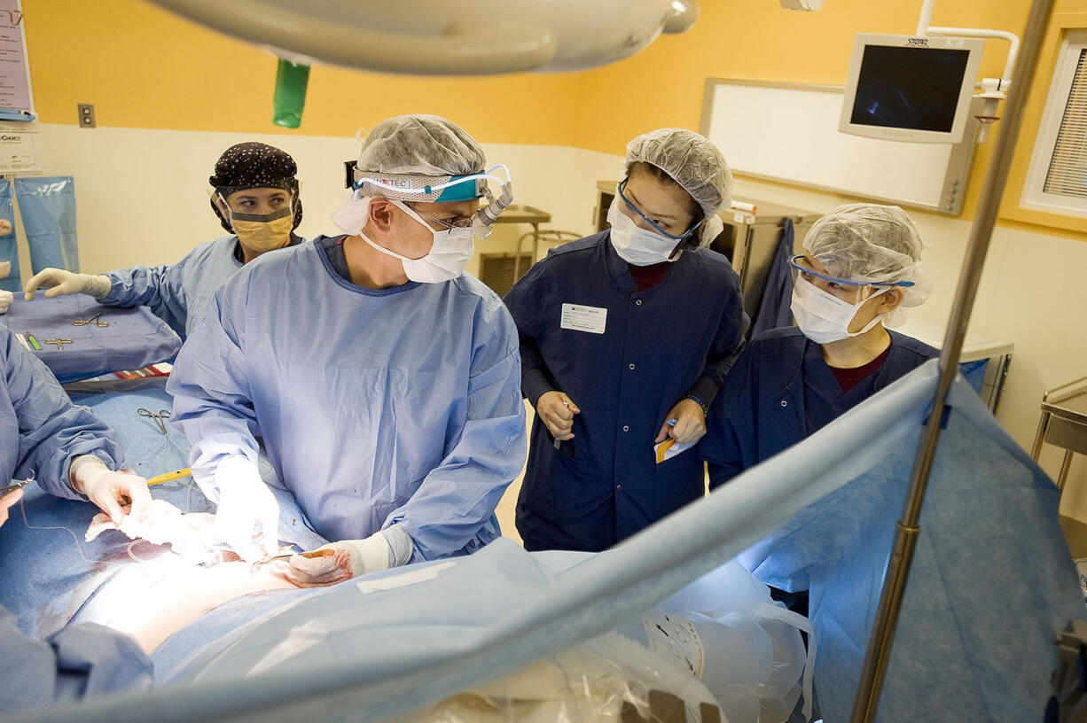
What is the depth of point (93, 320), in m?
2.420
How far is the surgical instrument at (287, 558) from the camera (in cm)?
133.1
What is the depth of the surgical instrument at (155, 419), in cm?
202.7
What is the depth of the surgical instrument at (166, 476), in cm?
165.2
